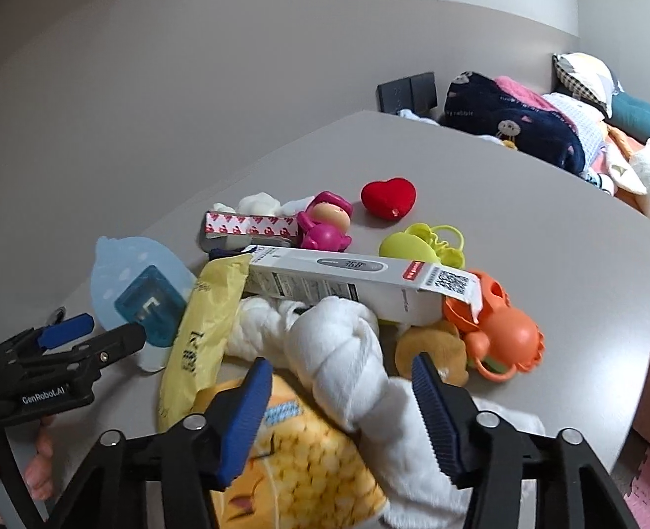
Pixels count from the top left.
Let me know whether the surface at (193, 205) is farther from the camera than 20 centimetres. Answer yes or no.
Yes

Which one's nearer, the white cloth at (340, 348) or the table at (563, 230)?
The white cloth

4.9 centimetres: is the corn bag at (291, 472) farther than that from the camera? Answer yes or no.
Yes

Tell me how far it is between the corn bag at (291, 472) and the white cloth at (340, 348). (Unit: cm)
Around 6.2 centimetres

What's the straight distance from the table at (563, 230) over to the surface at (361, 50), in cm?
Around 42.5 centimetres

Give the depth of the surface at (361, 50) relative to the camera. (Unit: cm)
Around 42.3 centimetres

